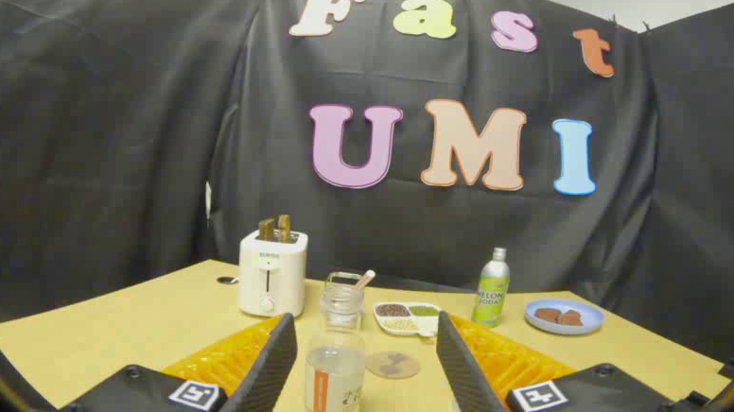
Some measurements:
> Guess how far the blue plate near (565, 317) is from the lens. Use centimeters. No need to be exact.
54 centimeters
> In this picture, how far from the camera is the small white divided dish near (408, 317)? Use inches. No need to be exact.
23 inches
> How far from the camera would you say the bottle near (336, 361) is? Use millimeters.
243 millimeters
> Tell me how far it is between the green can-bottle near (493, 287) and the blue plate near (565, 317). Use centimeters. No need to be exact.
22 centimeters
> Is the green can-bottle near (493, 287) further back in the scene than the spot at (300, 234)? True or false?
False
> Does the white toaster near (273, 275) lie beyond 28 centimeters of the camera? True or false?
True
